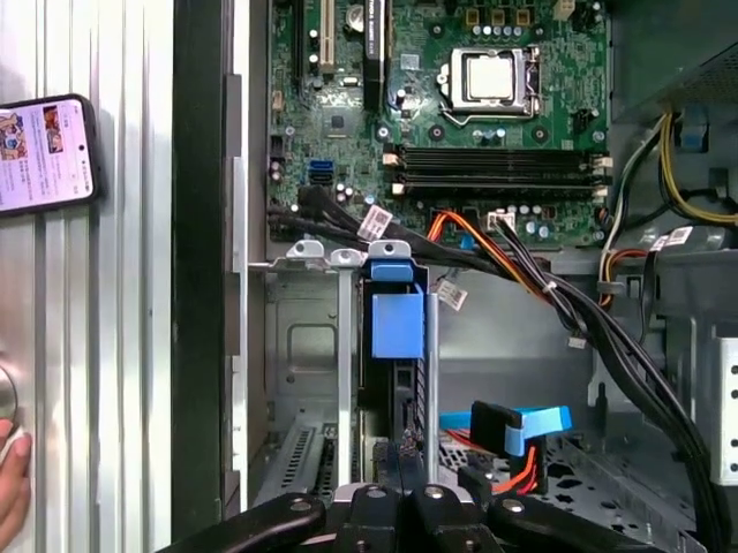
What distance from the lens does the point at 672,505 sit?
9.87 inches

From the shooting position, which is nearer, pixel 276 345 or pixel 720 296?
pixel 720 296

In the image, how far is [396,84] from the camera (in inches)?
12.88

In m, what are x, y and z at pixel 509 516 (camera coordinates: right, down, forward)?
(0.033, 0.055, 0.105)

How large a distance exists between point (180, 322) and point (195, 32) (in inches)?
4.21

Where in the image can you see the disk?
[398,328]

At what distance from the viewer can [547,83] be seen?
1.079ft

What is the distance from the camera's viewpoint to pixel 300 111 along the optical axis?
0.32 m

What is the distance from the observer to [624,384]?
226 mm

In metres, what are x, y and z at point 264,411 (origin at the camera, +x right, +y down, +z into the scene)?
(-0.074, 0.092, 0.320)

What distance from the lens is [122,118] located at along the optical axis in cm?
33.9

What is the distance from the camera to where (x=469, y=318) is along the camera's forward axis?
345 mm

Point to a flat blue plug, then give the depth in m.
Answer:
(544, 421), 0.150 m

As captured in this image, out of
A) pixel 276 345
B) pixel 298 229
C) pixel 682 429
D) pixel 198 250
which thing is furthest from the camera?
pixel 276 345

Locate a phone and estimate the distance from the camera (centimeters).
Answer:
(47,154), 32.5 centimeters

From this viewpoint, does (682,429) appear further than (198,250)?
Yes

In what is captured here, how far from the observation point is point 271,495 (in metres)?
0.22

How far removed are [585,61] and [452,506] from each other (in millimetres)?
338

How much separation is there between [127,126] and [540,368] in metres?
0.36

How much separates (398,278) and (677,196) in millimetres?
232
